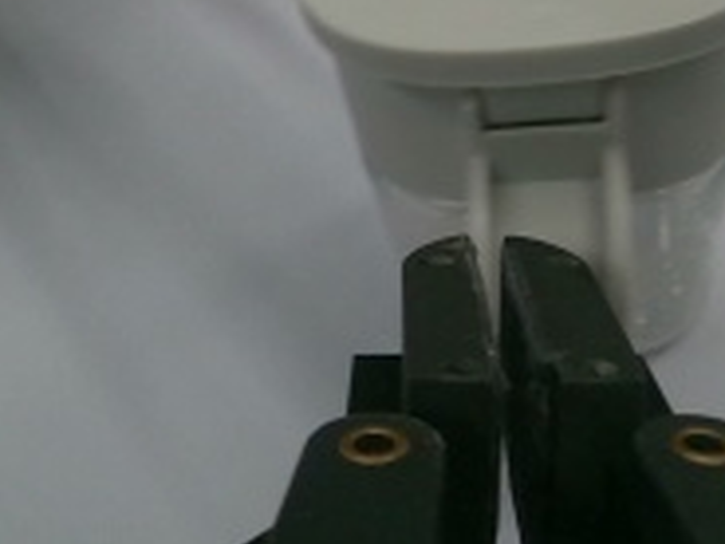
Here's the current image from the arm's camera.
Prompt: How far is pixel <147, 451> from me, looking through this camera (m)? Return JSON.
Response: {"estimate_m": 0.217}

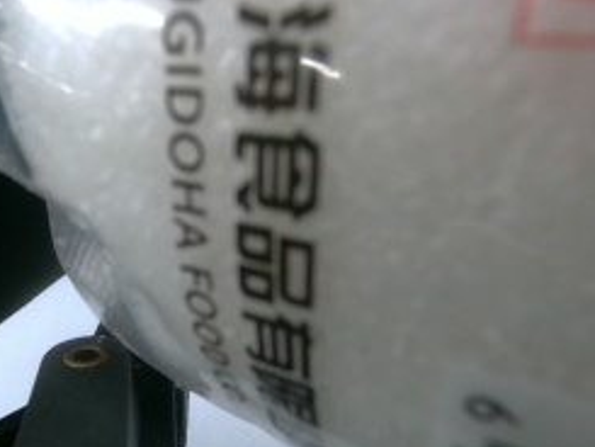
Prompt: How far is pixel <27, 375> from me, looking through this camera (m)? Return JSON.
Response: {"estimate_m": 0.321}

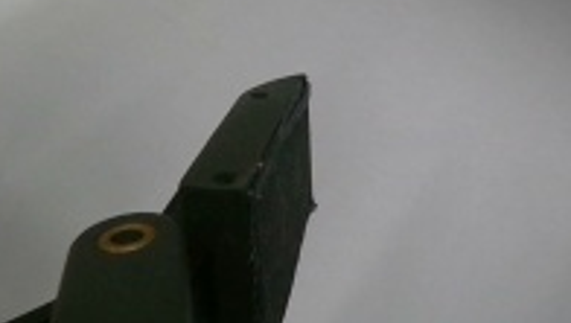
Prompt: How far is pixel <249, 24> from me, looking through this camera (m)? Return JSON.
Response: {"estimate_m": 0.222}

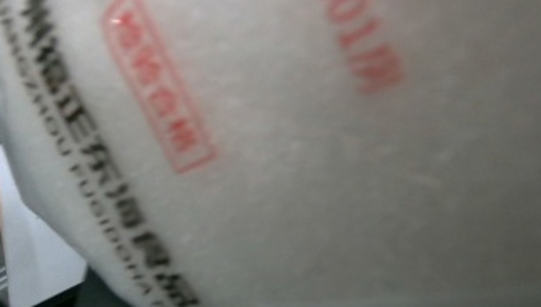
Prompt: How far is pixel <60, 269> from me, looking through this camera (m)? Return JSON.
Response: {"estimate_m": 0.219}

